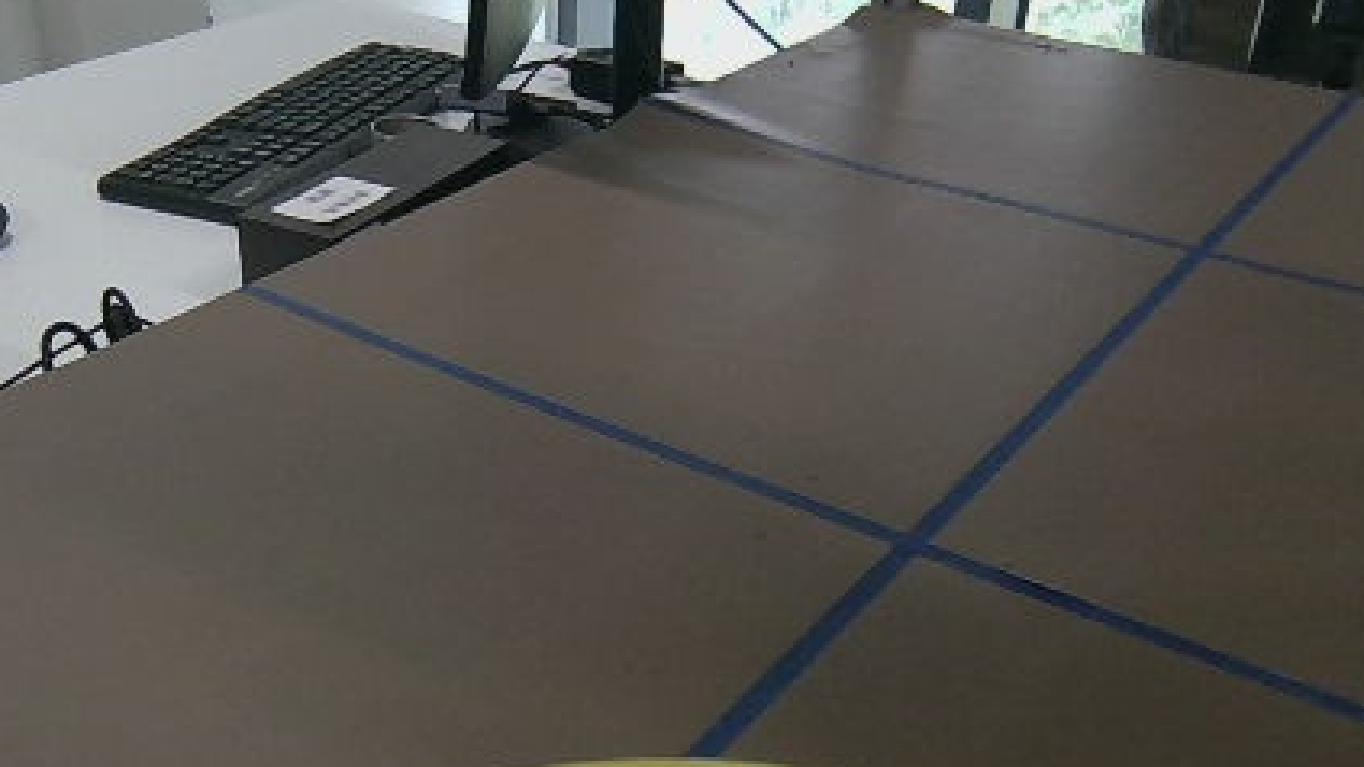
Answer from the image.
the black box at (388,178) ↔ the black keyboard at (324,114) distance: 29 centimetres
